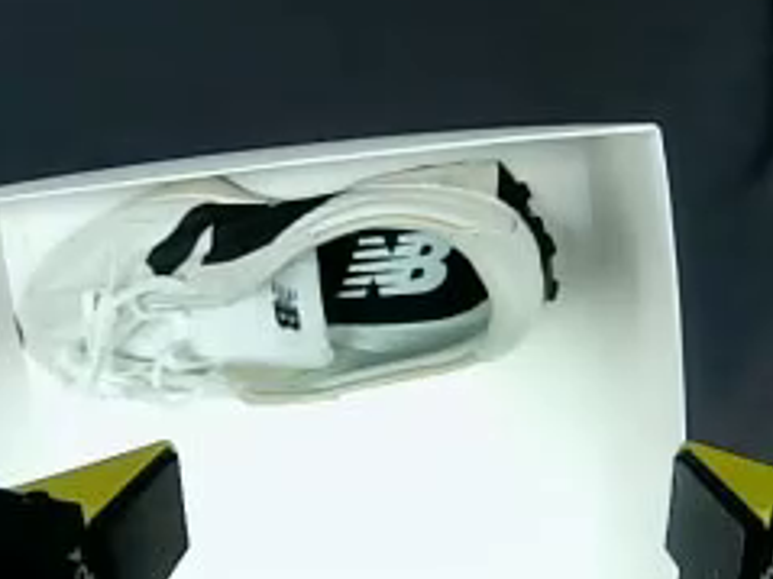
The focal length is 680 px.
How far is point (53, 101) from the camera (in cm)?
37.3
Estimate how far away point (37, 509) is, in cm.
7.0
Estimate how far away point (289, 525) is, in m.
0.38
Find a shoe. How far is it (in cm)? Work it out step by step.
Position in the image: (211, 286)
Endpoints: (279, 202), (292, 399)
Apparent size = √((292 - 279)² + (399 - 202)²) = 197 px
True size ≈ 8.8 cm
Depth = focal length · true size / apparent size = 680 · 8.8 / 197 = 30.4 cm
